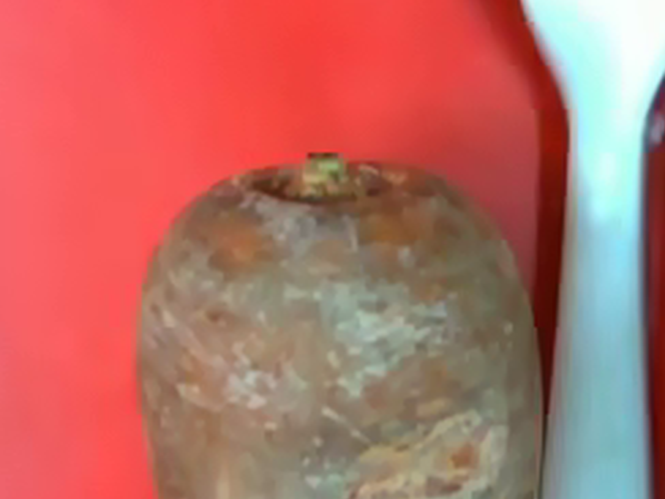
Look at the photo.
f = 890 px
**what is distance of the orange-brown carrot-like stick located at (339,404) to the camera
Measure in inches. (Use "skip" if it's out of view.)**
2.4

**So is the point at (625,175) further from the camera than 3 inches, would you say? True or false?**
true

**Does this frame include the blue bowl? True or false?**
false

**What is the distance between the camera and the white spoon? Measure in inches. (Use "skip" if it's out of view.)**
5.3

